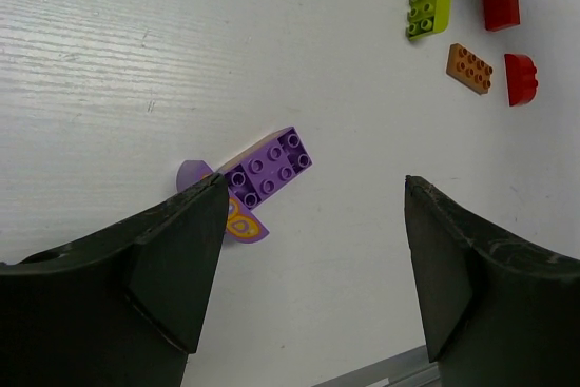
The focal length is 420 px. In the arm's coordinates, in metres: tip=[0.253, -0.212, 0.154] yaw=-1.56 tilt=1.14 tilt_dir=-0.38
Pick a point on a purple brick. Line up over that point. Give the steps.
Purple brick: pixel (270, 166)
Going straight down, the gripper lands at: (177, 183)
Gap right in the picture ≈ 0.054 m
Gap up in the picture ≈ 0.012 m
Picture right, in the arm's axes = (cos(yaw), sin(yaw)) = (cos(-1.56), sin(-1.56)) = (0.011, -1.000)
Picture up, in the arm's axes = (-sin(yaw), cos(yaw)) = (1.000, 0.011)
Move = gap right * picture right + gap up * picture up = 0.054 * (0.011, -1.000) + 0.012 * (1.000, 0.011) = (0.013, -0.054) m
Goal = tip + move = (0.253, -0.212) + (0.013, -0.054) = (0.266, -0.266) m
Length of the move = sqrt(0.013^2 + (-0.054)^2) = 0.056 m
Lined up before moving (within 0.02 m)? 0.056 >= 0.02, so no
